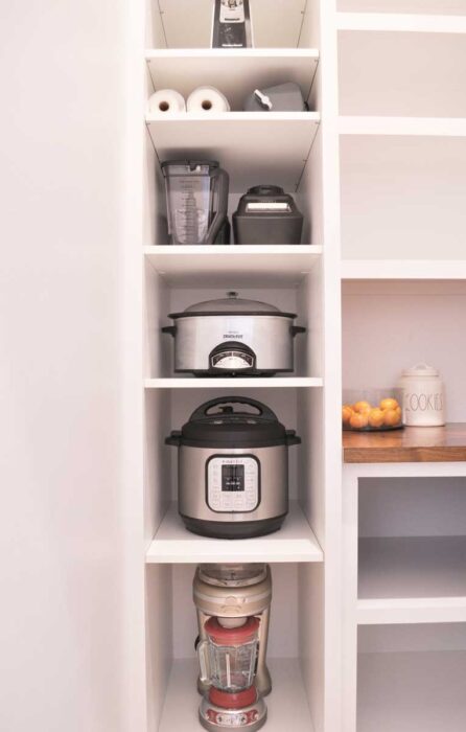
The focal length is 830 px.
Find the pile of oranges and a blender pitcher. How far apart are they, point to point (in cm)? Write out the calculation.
Pile of oranges: pixel (372, 415), depth ≈ 227.8 cm
Blender pitcher: pixel (195, 200), depth ≈ 212.5 cm
Offset across the image ≈ 74.1 cm
Depth offset = 227.8 - 212.5 = 15.3 cm
Distance = √(offset across the image² + depth offset²) = √(74.1² + 15.3²) = 75.7 cm
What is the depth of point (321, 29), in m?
2.000
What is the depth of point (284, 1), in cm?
214.7
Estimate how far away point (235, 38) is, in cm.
209.8
